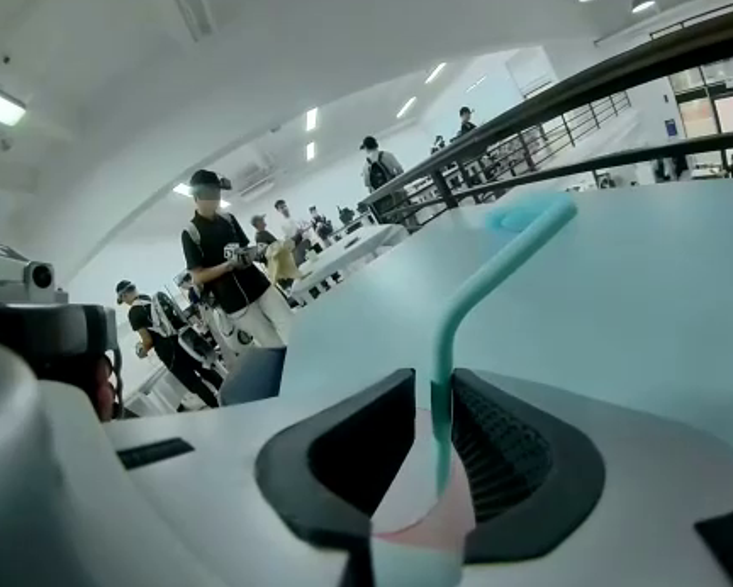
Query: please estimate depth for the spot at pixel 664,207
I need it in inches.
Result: 8.3 in
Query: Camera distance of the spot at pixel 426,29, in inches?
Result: 81.8 in
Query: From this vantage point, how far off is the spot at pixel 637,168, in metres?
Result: 3.401 m
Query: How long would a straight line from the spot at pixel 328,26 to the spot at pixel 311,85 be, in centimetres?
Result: 72.9 cm
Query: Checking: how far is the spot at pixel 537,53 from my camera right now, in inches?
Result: 107.4 in
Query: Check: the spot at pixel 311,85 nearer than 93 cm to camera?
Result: No
